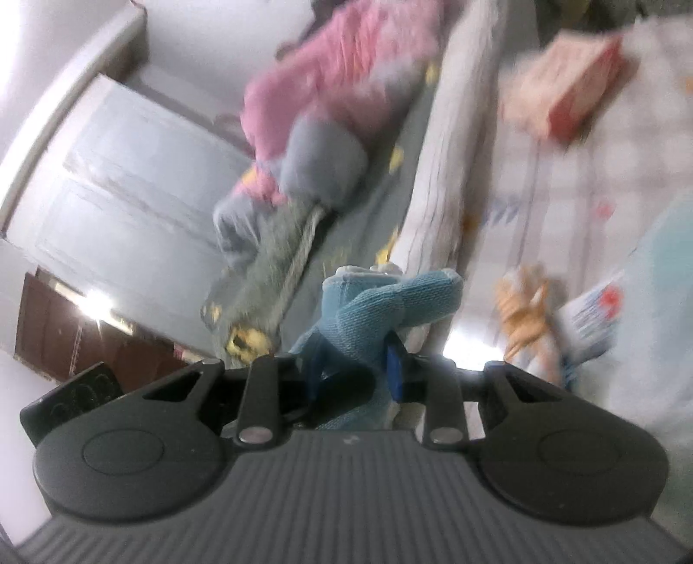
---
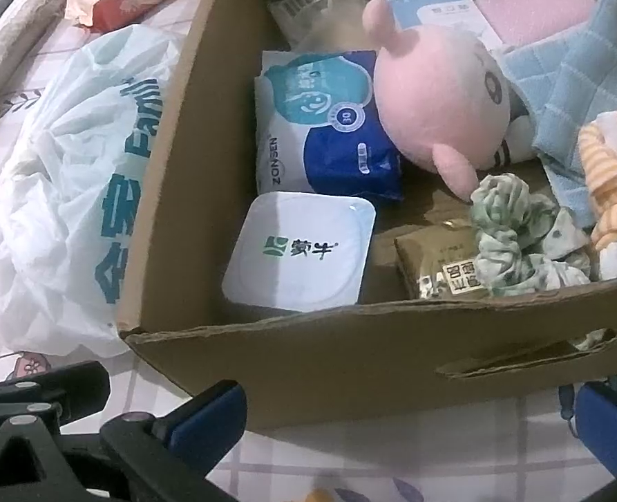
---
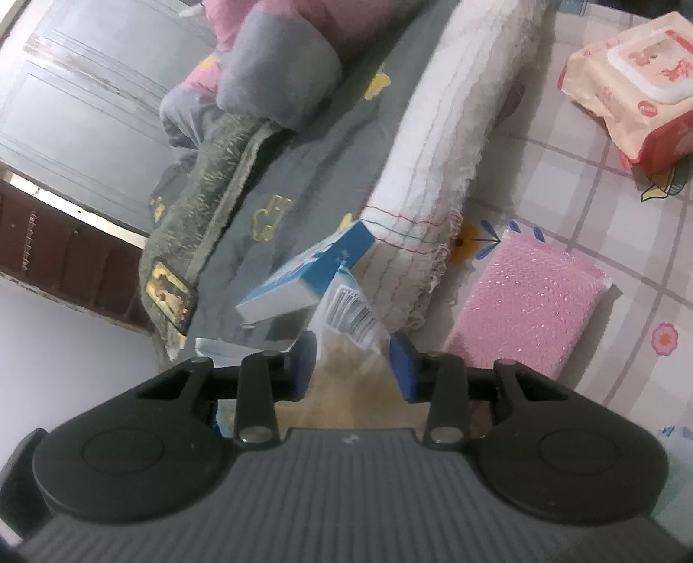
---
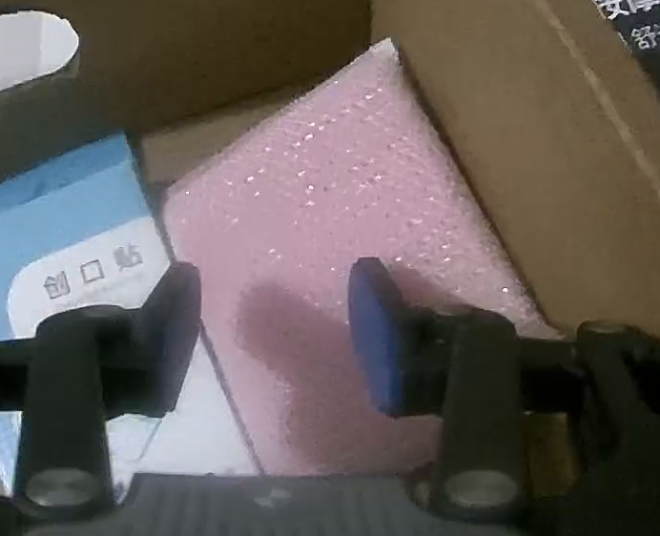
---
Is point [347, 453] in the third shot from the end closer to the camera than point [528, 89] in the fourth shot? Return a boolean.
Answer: False
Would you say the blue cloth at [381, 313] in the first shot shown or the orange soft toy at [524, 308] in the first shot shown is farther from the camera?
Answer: The orange soft toy.
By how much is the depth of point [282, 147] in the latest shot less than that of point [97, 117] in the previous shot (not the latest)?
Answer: 1.497 m.
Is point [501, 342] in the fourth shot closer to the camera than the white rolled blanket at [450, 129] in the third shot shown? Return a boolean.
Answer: True
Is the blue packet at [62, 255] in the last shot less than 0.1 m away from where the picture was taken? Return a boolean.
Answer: False
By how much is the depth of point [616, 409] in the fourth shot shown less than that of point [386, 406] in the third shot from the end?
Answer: 0.157 m.
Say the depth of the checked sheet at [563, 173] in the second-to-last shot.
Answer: ~0.209 m.
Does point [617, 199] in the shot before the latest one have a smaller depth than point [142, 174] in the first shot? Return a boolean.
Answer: True
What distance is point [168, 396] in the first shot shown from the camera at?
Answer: ~0.069 m.
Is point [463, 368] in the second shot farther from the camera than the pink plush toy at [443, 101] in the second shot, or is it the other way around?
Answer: The pink plush toy at [443, 101] in the second shot.
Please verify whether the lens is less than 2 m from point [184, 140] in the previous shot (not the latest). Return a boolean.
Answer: True
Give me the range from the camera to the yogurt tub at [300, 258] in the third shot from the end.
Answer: ~0.233 m.
